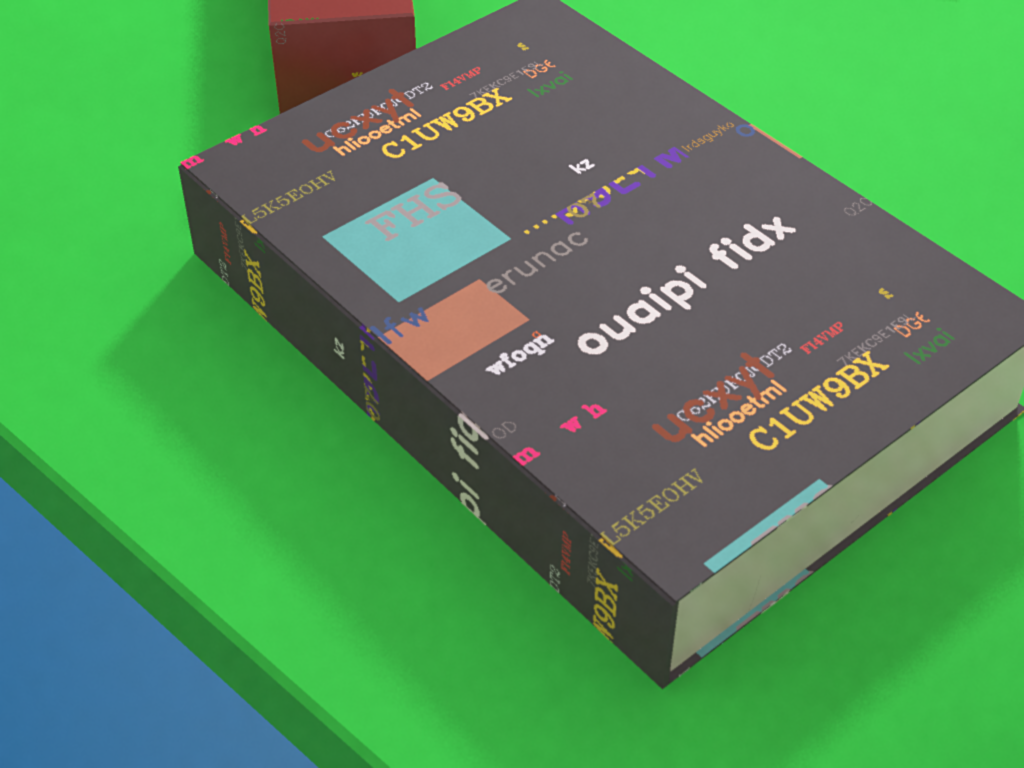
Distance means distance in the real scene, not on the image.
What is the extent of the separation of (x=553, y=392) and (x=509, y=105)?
11.8 centimetres

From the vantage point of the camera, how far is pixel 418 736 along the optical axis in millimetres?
381

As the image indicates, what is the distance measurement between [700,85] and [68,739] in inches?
31.83

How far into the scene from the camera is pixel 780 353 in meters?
0.419

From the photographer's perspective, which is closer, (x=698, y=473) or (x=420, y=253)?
(x=698, y=473)

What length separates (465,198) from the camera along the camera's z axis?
0.460m

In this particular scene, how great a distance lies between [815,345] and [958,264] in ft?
0.172

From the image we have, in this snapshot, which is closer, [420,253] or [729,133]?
[420,253]

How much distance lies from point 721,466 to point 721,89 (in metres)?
0.201

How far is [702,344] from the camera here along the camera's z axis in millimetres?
421

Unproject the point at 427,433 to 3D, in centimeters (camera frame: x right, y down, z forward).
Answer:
(-2.2, 1.3, 42.5)

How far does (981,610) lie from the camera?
0.406 metres

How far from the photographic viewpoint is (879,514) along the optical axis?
0.425 m

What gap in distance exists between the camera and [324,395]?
0.456 metres

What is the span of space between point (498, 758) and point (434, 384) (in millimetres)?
94

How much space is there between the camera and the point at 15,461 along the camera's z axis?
45.1cm

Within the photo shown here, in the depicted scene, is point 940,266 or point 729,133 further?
point 729,133

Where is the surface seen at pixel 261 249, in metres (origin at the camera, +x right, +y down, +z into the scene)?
(-0.069, -0.037, 0.453)

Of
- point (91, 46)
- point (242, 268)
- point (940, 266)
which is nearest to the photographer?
point (940, 266)

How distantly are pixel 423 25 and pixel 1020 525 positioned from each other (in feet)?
0.909

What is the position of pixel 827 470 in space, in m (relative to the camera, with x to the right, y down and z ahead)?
(0.075, 0.021, 0.392)

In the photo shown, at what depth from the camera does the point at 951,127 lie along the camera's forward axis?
0.539 m

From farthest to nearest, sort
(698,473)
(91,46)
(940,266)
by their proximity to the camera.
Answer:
(91,46)
(940,266)
(698,473)
